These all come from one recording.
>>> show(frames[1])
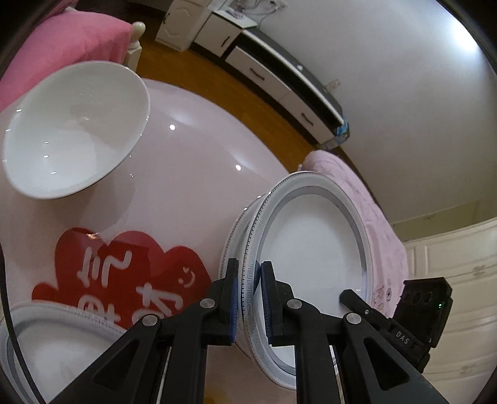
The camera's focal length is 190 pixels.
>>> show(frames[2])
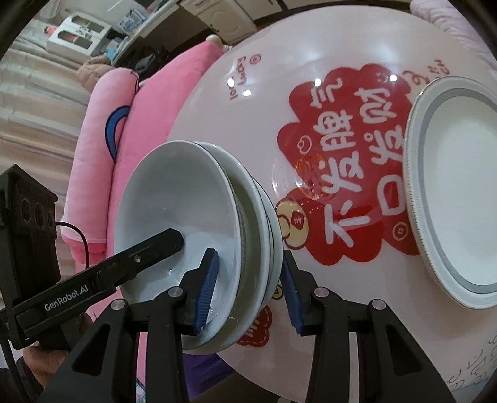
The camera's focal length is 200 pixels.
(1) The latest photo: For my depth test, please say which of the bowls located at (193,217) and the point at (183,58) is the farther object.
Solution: the point at (183,58)
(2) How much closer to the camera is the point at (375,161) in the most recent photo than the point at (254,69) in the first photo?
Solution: 1.15 metres
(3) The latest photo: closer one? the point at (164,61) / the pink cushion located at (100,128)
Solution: the pink cushion located at (100,128)
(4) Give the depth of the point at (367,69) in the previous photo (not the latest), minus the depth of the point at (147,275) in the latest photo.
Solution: 1.06 metres
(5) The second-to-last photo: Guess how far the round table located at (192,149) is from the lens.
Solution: 0.17 metres
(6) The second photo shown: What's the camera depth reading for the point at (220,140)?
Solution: 0.24 metres
